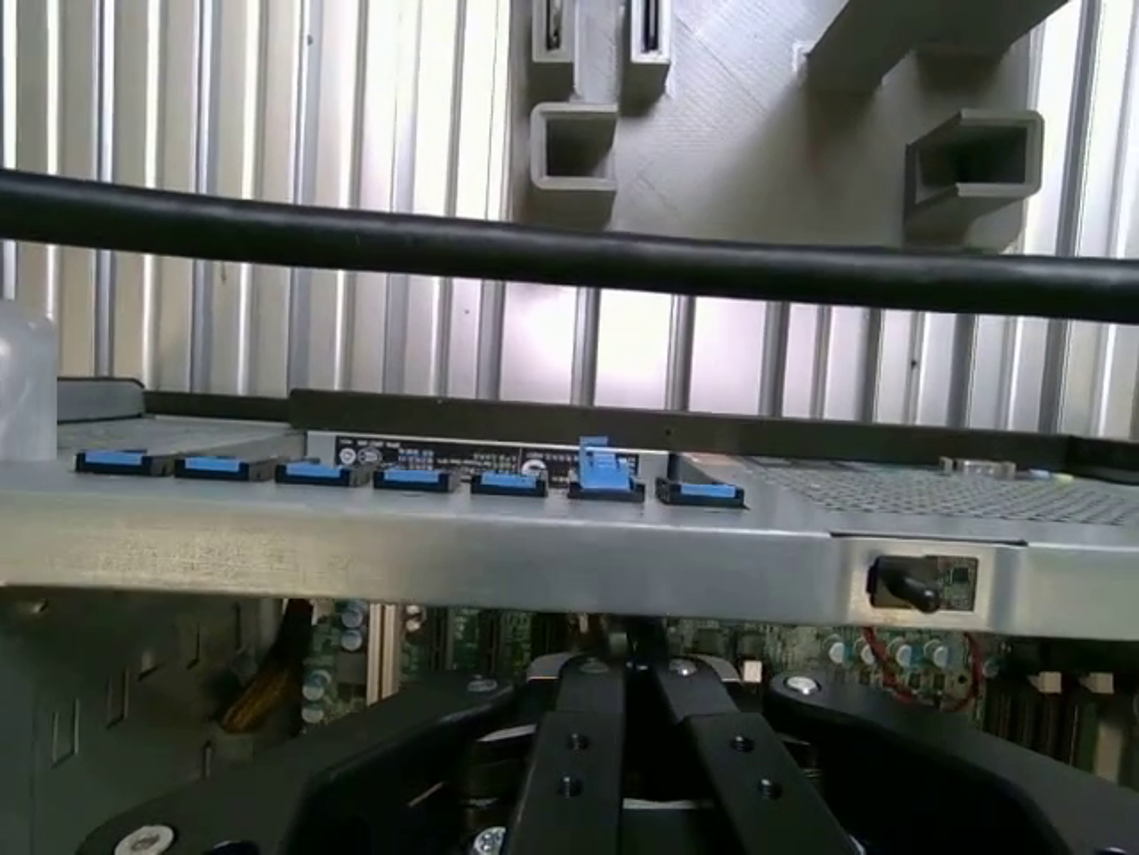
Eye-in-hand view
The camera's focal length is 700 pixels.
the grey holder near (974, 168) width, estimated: 4.8 centimetres
